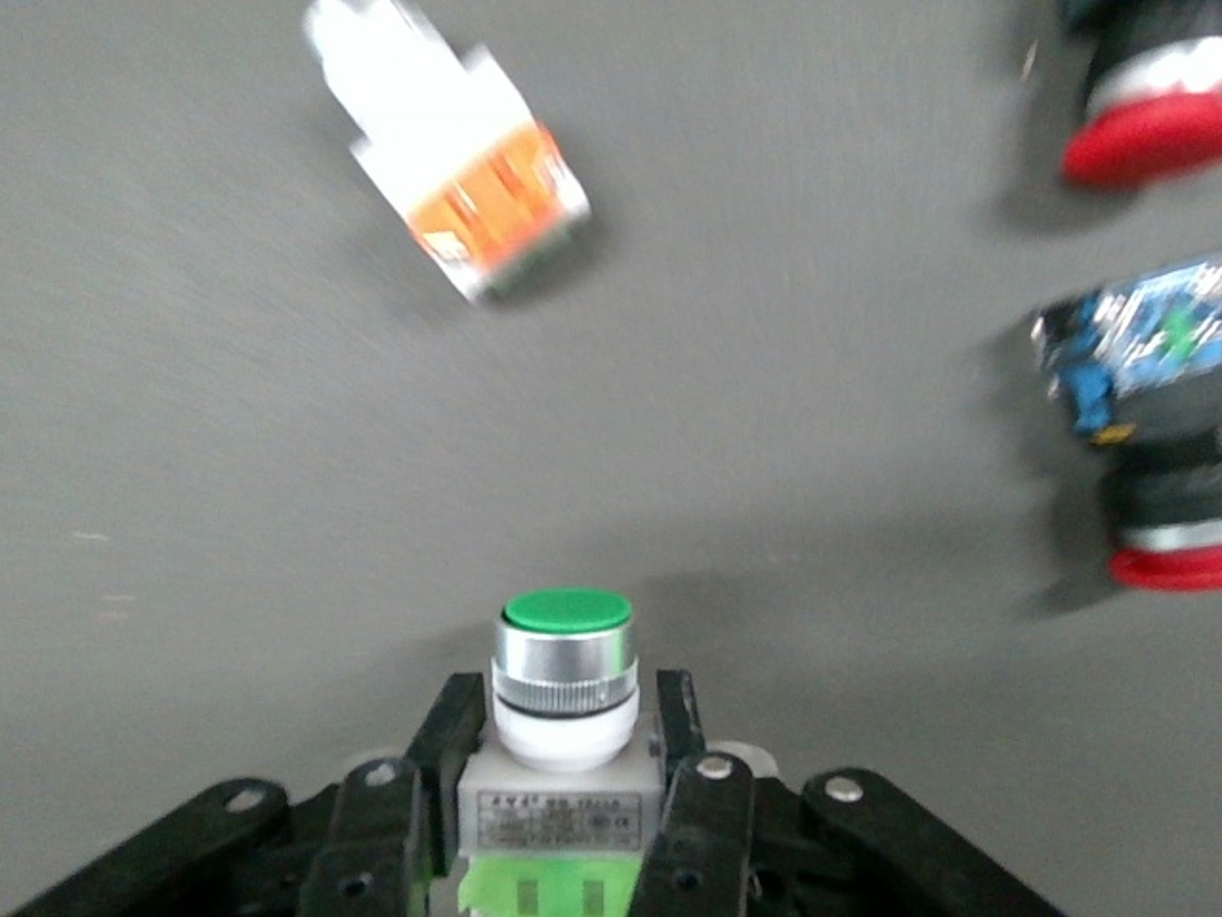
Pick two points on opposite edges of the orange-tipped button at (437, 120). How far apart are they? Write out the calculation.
Actual size ~ 3.8 cm
Edge pixels: (368, 174), (503, 71)
Size in pixels = sqrt((503 - 368)**2 + (174 - 71)**2) = 170 px
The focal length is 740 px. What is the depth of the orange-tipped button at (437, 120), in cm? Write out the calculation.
Depth = focal length * actual size / size in pixels = 740 * 3.8 / 170 = 16.5 cm
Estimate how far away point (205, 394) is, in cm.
18.9
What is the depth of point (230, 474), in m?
0.19
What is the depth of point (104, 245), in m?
0.18
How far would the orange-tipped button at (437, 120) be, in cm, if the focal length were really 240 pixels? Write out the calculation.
Depth = focal length * actual size / size in pixels = 240 * 3.8 / 170 = 5.4 cm
